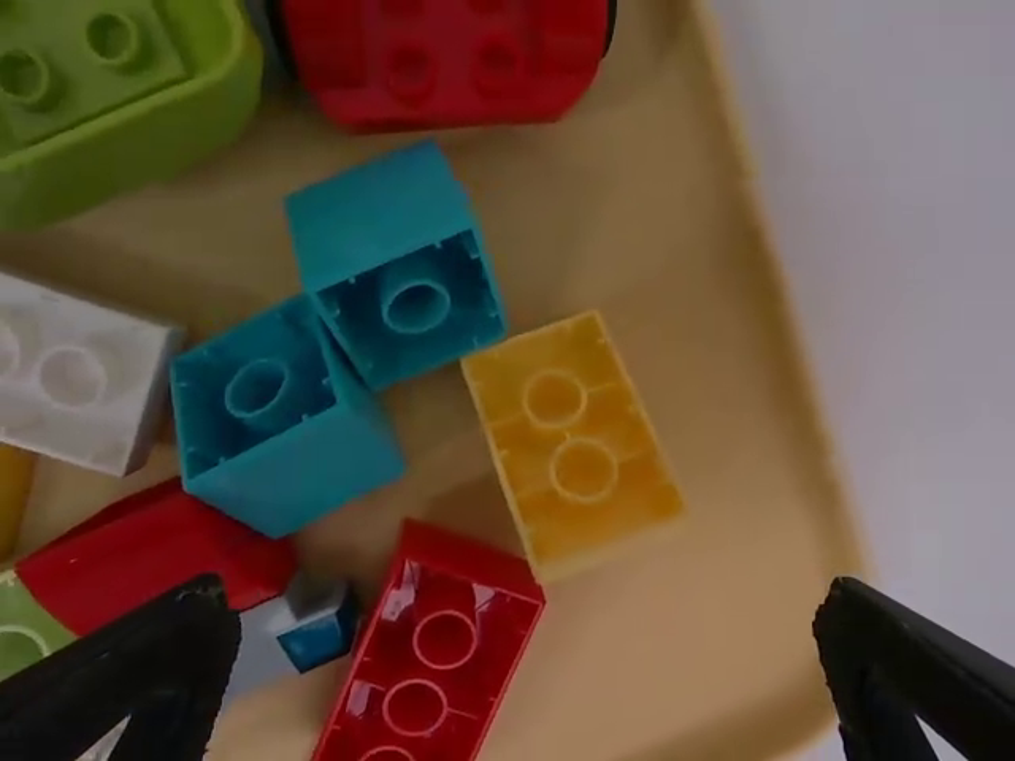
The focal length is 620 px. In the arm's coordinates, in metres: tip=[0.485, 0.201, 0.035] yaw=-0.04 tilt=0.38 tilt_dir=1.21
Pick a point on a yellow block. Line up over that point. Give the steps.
Yellow block: pixel (574, 452)
Spot straight below the gripper: (495, 511)
Error right in the image ≈ 0.014 m
Error up in the image ≈ 0.019 m
Image right, in the arm's axes = (cos(yaw), sin(yaw)) = (cos(-0.04), sin(-0.04)) = (0.999, -0.040)
Image up, in the arm's axes = (-sin(yaw), cos(yaw)) = (0.040, 0.999)
Move = error right × image right + error up × image up = 0.014 × (0.999, -0.040) + 0.019 × (0.040, 0.999) = (0.015, 0.018) m
Goal = tip + move = (0.485, 0.201) + (0.015, 0.018) = (0.500, 0.219) m
Distance to move = √(0.015² + 0.018²) = 0.023 m
Lined up to begin with (within 0.02 m)? 0.023 ≥ 0.02, so no
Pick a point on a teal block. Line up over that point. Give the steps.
Teal block: pixel (383, 222)
Spot straight below the gripper: (495, 511)
Error right in the image ≈ -0.023 m
Error up in the image ≈ 0.062 m
Image right, in the arm's axes = (cos(yaw), sin(yaw)) = (cos(-0.04), sin(-0.04)) = (0.999, -0.040)
Image up, in the arm's axes = (-sin(yaw), cos(yaw)) = (0.040, 0.999)
Move = error right × image right + error up × image up = -0.023 × (0.999, -0.040) + 0.062 × (0.040, 0.999) = (-0.020, 0.063) m
Goal = tip + move = (0.485, 0.201) + (-0.020, 0.063) = (0.465, 0.264) m
Distance to move = √((-0.020)² + 0.063²) = 0.066 m
Lined up to begin with (within 0.02 m)? 0.066 ≥ 0.02, so no
